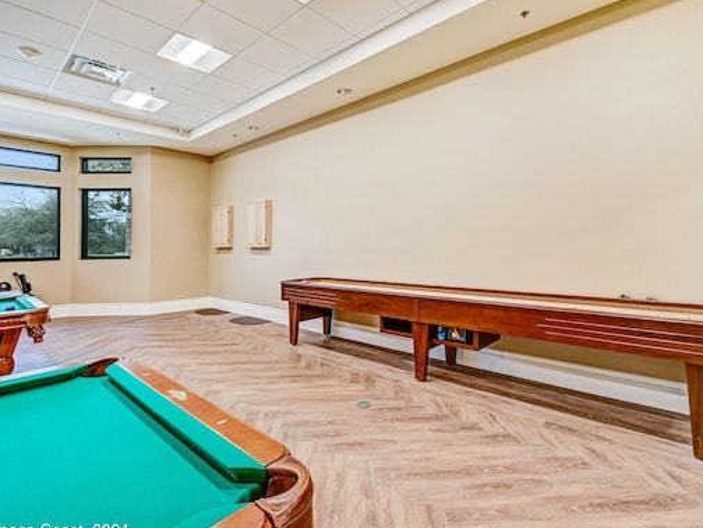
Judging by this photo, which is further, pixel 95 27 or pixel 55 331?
pixel 55 331

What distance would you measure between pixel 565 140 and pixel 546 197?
507 mm

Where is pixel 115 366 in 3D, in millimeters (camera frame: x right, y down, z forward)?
(-985, 430, 1672)

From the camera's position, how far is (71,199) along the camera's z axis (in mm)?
7121

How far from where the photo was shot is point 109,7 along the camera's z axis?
338cm

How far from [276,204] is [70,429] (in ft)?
17.0

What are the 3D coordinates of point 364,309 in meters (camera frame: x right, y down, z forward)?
(0.15, 0.46, 3.86)

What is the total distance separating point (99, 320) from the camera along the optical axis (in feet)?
21.7

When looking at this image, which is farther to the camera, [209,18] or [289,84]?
[289,84]

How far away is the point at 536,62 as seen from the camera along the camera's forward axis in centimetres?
332

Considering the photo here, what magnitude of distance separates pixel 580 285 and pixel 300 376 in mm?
2651

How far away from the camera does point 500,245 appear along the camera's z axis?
11.7ft

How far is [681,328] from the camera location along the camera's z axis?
204cm

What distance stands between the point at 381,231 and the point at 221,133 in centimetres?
350

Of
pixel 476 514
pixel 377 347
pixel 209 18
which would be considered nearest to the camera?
pixel 476 514

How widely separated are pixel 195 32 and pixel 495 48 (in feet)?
9.50

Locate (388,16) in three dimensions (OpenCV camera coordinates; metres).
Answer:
(0.34, -2.22, 3.35)

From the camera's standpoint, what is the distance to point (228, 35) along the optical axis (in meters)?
3.77

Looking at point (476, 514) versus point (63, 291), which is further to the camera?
point (63, 291)

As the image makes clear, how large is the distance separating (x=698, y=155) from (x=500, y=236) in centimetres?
156

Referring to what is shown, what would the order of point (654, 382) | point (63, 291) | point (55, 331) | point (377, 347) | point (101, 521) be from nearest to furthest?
point (101, 521) < point (654, 382) < point (377, 347) < point (55, 331) < point (63, 291)

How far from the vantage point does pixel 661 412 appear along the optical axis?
2.63 meters

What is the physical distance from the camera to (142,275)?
7.24m
